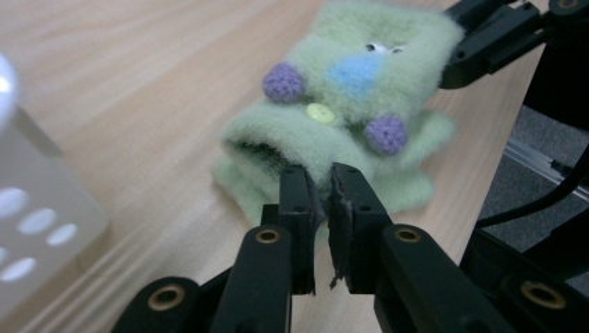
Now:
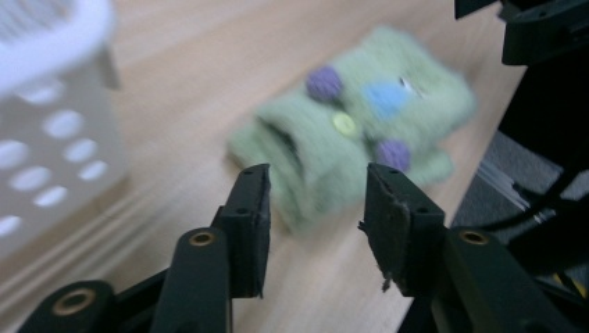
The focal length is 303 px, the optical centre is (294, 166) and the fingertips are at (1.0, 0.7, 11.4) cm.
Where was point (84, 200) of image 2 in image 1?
[63, 261]
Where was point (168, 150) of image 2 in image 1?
[151, 194]
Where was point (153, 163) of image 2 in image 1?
[135, 210]
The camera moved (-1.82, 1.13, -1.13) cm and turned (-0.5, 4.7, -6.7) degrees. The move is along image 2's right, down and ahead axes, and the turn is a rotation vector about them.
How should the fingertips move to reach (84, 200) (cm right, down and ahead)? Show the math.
Match in image 1: (63, 261)
Lens distortion: small
With the camera's turn undone = (63, 261) rotated by (0.5, -4.7, 6.7) degrees = (11, 234)
Disparity in x = 11 − 84 = -73 px
Pixels from centre = 11 − 294 = -283 px
Depth = (focal length × move right − pixels from centre × move ahead) / disparity = (303 × (-1.82) − (-283) × (-1.13)) / (-73) = (-551.46 − 319.79) / (-73) = -871.25 / (-73) = 11.9 cm
Right of the camera ≈ -8.4 cm
Down from the camera ≈ 1.3 cm
Offset = (right, down, depth) − fingertips = (-8.4, 1.3, 11.9) − (1.0, 0.7, 11.4) = (-9.4, 0.6, 0.5) cm
If I closed now, would that point be between the fingertips? no
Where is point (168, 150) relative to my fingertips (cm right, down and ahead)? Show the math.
Match in image 1: (151, 194)
Lens distortion: small
With the camera's turn undone = (151, 194) rotated by (0.5, -4.7, 6.7) degrees = (117, 173)
Disparity in x = 117 − 168 = -51 px
Pixels from centre = 117 − 294 = -177 px
Depth = (focal length × move right − pixels from centre × move ahead) / disparity = (303 × (-1.82) − (-177) × (-1.13)) / (-51) = (-551.46 − 200.01) / (-51) = -751.47 / (-51) = 14.7 cm
Right of the camera = (x − centre x) × depth / focal length = (168 − 294) × 14.7 / 303 = -6.1 cm
Down from the camera = (y − centre y) × depth / focal length = (150 − 166) × 14.7 / 303 = -0.8 cm
Offset = (right, down, depth) − fingertips = (-6.1, -0.8, 14.7) − (1.0, 0.7, 11.4) = (-7.1, -1.5, 3.3) cm
If I closed now, would that point be between the fingertips? no
